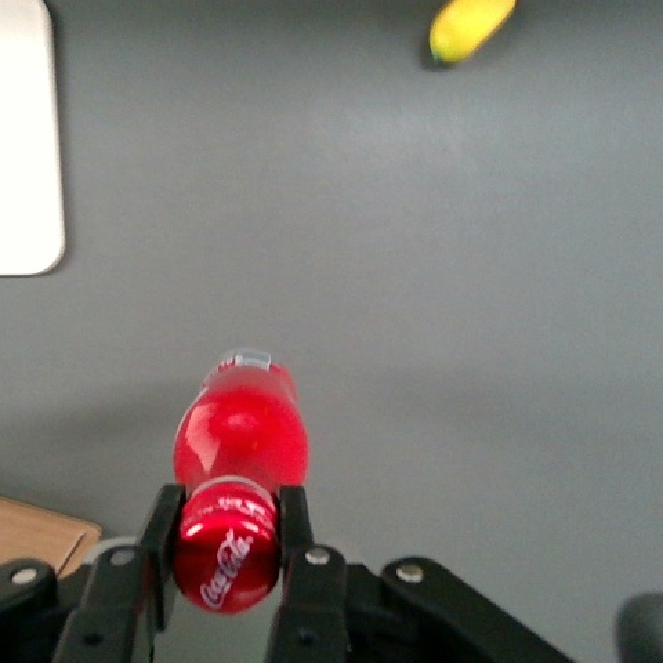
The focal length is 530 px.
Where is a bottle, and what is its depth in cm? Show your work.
Location: (242, 438)
Edge pixels: (178, 481), (303, 481)
Apparent size = 303 - 178 = 125 px
True size ≈ 4.1 cm
Depth = focal length × true size / apparent size = 530 × 4.1 / 125 = 17.4 cm
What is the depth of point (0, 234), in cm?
52.1
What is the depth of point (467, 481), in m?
0.584
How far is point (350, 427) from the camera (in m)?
0.569
